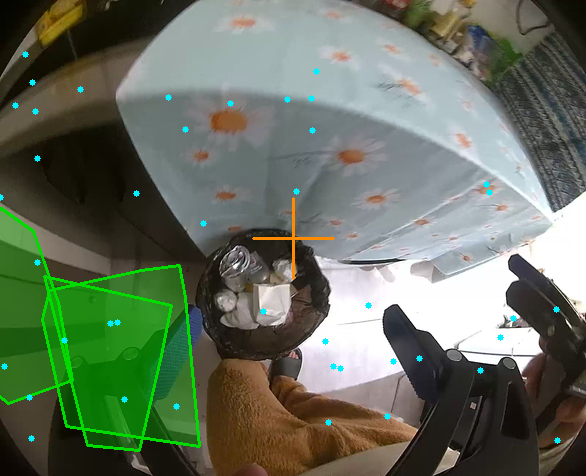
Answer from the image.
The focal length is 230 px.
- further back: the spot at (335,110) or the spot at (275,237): the spot at (275,237)
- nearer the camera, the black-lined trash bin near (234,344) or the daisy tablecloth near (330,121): the daisy tablecloth
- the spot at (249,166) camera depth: 0.201m
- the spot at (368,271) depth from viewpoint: 1.095m
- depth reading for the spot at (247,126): 0.143m
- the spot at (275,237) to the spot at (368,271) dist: 0.788m
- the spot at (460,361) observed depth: 0.060m
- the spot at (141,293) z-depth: 0.782m
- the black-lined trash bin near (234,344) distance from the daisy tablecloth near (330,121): 0.382m
